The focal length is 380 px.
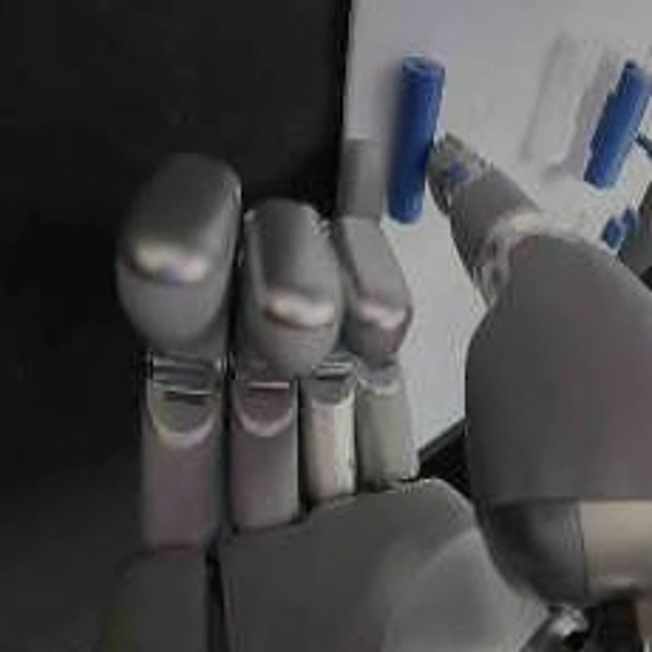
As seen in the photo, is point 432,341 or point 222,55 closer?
point 222,55

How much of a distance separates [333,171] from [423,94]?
0.139 feet

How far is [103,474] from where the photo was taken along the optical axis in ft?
0.609

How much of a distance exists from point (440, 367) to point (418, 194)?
165 mm

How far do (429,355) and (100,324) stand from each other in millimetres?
197

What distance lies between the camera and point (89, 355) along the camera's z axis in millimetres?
140

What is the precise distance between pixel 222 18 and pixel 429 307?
0.164m

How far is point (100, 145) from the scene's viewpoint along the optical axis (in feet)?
0.320

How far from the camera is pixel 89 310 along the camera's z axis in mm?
129

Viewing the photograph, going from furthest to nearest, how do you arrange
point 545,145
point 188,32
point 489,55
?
point 545,145 → point 489,55 → point 188,32

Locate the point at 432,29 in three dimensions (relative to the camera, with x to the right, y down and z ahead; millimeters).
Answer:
(34, -82, 111)

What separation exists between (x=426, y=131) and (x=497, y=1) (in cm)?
5.4

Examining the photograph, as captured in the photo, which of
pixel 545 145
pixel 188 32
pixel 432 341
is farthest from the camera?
pixel 432 341

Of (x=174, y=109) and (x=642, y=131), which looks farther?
(x=642, y=131)

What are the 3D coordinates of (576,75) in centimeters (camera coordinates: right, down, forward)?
(12.7, -10.4, 15.0)

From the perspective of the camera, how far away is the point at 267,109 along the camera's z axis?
112mm

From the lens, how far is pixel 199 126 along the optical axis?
107mm

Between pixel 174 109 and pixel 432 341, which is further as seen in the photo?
pixel 432 341

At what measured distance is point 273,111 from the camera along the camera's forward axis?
0.114m

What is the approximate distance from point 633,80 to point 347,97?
0.156 meters

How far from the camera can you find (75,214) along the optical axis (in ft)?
0.347

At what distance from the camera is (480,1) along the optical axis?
10.9 centimetres

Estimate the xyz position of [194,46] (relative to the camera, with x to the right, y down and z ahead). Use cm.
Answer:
(-3.9, -5.9, 9.2)
